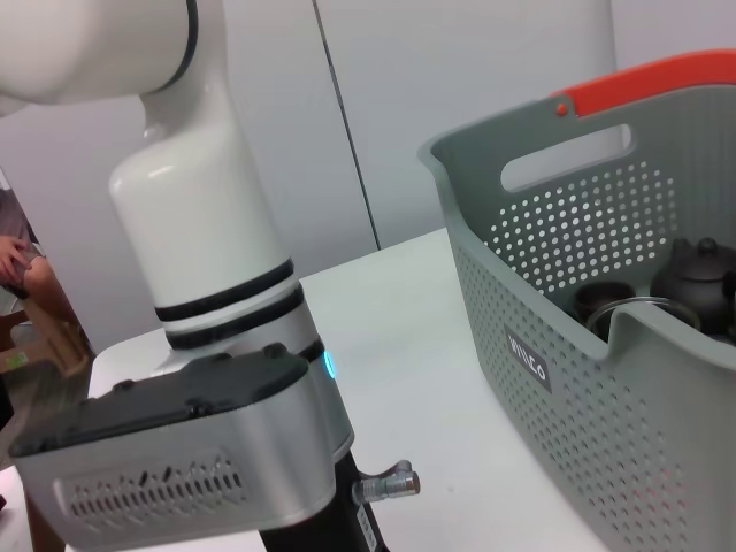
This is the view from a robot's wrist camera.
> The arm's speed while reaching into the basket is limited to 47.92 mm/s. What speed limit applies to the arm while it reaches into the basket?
47.92 mm/s
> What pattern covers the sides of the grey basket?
The basket's sides are covered with rows of small round holes.
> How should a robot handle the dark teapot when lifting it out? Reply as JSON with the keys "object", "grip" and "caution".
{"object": "dark teapot", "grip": "hold the body or handle gently but securely", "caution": "keep it upright so the lid does not fall, and avoid knocking nearby items"}
> distance camera the dark teapot located at 699,274
Answer in cm. Roughly is fine.
Approx. 54 cm
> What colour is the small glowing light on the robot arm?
The small light on the robot arm glows light blue.
